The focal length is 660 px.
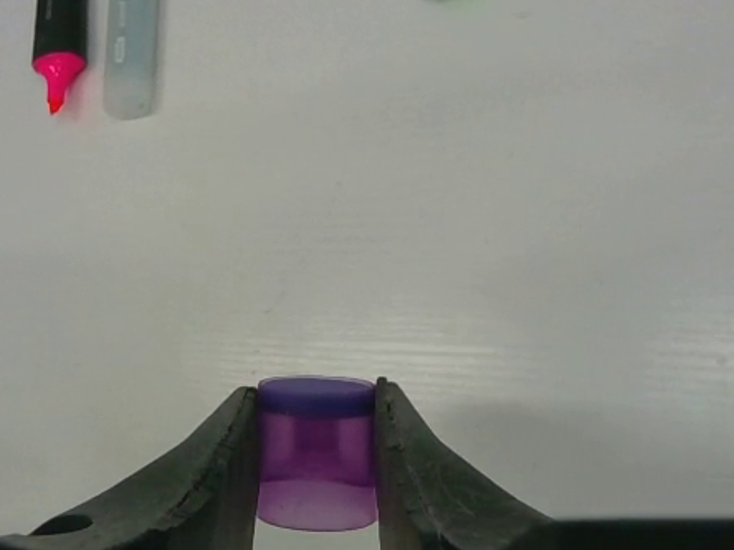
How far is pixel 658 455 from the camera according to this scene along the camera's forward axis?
209 millimetres

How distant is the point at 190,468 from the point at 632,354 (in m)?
0.168

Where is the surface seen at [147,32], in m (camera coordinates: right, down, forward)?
(-0.101, -0.111, 0.302)

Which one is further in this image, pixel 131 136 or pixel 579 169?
pixel 131 136

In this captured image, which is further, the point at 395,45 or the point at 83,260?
the point at 83,260

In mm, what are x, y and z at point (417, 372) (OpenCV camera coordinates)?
(18, 36, 239)

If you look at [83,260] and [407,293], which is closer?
[407,293]

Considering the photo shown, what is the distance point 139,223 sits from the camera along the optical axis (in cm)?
29.3

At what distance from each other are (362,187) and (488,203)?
5.0cm

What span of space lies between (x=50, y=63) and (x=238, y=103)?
102 millimetres

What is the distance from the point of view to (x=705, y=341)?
0.211 meters

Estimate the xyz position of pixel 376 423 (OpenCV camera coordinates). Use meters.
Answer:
(0.002, 0.029, 0.127)

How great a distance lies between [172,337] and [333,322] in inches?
2.91

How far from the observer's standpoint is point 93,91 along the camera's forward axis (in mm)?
316

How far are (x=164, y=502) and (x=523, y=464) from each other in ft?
0.545

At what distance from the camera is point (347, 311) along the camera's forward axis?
0.252 m

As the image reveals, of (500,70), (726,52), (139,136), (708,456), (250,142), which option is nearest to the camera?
(708,456)

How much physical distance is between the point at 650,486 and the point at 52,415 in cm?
24.8

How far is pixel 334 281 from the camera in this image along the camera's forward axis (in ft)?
0.842

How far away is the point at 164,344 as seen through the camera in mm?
276

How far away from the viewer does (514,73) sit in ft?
0.818

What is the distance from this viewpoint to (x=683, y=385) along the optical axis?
0.692ft

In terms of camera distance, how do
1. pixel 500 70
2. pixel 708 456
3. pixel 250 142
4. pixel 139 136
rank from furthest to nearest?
pixel 139 136
pixel 250 142
pixel 500 70
pixel 708 456
